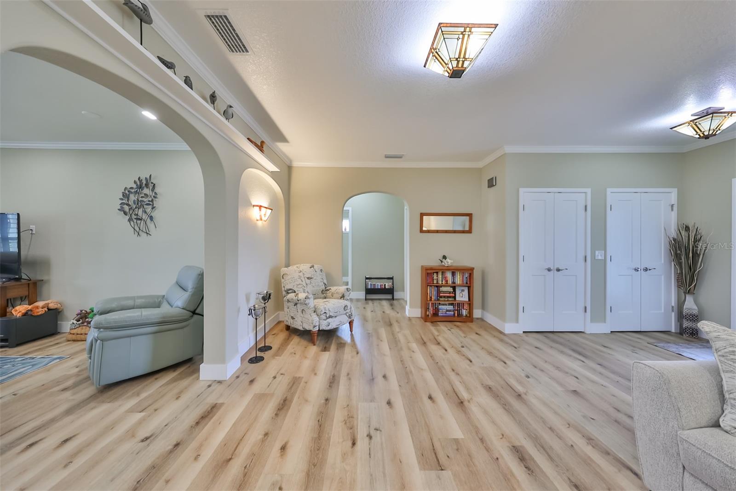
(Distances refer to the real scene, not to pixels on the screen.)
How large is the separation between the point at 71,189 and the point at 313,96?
4018 millimetres

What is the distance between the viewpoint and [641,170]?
3.93m

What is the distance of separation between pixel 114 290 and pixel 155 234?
1.01m

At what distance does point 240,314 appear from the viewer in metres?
2.99

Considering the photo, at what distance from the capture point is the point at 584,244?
3904 mm

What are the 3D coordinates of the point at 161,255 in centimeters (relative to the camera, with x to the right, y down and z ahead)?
(-303, 15, 386)

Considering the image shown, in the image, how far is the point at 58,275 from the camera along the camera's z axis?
3.78 metres

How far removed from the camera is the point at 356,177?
4.68 metres

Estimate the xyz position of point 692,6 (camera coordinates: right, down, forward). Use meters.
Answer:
(1.92, -1.41, 1.56)

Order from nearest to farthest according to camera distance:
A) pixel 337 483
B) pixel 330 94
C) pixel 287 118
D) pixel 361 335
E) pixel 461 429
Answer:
pixel 337 483, pixel 461 429, pixel 330 94, pixel 287 118, pixel 361 335

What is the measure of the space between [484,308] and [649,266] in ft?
7.85

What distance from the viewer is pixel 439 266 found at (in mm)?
4582

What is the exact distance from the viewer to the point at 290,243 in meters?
4.65

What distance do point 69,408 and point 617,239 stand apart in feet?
21.3

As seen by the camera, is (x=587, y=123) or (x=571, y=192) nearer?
(x=587, y=123)

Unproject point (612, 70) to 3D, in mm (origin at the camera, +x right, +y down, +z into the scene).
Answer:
(1987, -1419, 2137)

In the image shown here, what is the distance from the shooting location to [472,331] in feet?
13.1

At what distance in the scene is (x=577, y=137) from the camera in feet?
11.7

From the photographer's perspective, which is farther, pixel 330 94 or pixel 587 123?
pixel 587 123

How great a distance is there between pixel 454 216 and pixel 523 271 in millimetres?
1451

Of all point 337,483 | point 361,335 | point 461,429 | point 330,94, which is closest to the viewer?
point 337,483

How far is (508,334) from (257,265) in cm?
370
